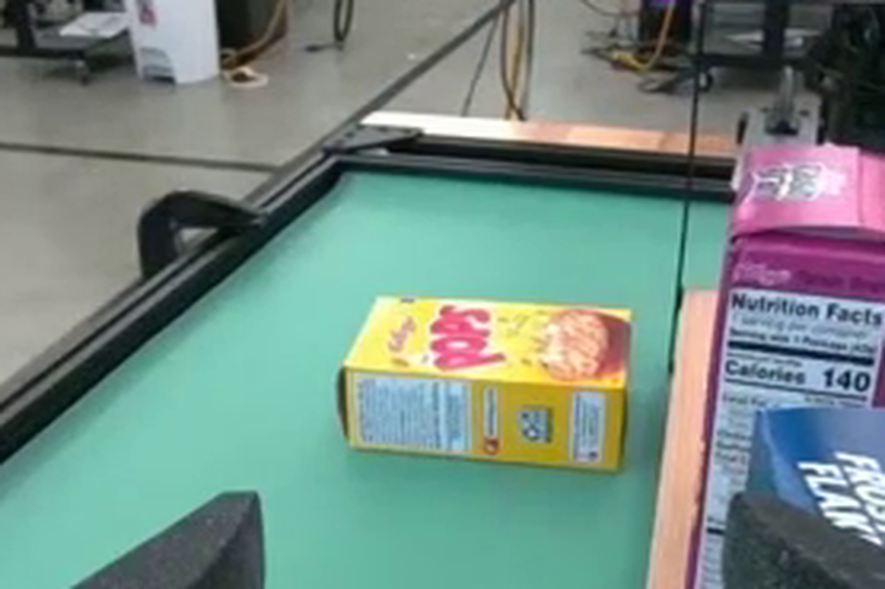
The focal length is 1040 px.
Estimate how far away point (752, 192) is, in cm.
26.1
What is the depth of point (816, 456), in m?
0.163
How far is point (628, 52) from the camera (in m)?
3.321
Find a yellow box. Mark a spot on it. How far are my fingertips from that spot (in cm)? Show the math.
Where the fingertips would meet: at (499, 536), depth ≈ 11.0 cm
Yellow box: at (475, 377), depth ≈ 43.1 cm
Ahead = object depth - fingertip depth = 43.1 - 11.0 = 32.1 cm
Right of the fingertips ≈ 2.0 cm
Down from the fingertips ≈ -1.0 cm
Straight-line distance = sqrt(ahead^2 + right^2 + down^2) = sqrt(32.1^2 + 2.0^2 + (-1.0)^2) = 32.2 cm
